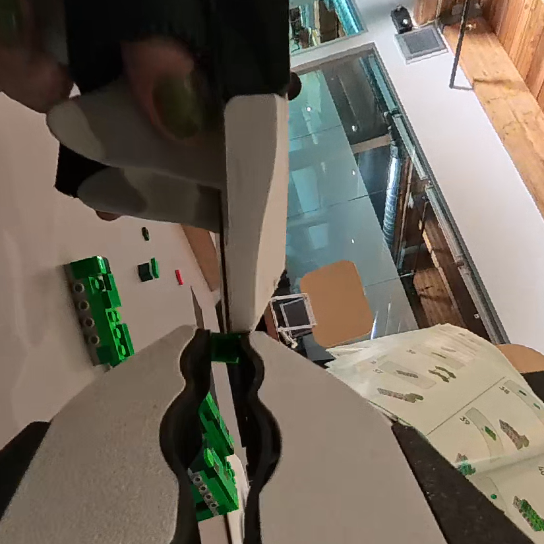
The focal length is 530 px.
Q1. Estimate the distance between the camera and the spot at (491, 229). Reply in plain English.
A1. In camera coordinates, the spot at (491, 229) has a depth of 4740 millimeters.

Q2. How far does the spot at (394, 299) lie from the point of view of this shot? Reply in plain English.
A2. The spot at (394, 299) appears at a camera distance of 4575 millimeters.

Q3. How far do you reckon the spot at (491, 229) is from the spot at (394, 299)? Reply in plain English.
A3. Measured in 3D, the distance from the spot at (491, 229) to the spot at (394, 299) is 983 millimeters.

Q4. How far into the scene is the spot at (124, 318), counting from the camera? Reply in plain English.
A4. Looking through the camera, the spot at (124, 318) is about 313 millimeters away.

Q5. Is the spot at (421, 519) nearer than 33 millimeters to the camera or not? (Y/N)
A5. N

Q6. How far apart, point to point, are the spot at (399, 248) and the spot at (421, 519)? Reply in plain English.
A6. Measured point to point, the spot at (399, 248) and the spot at (421, 519) are 4914 millimeters apart.

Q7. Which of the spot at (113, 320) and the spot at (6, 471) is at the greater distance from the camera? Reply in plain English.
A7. In terms of distance to the camera, between the spot at (113, 320) and the spot at (6, 471) the larger belongs to the spot at (113, 320).

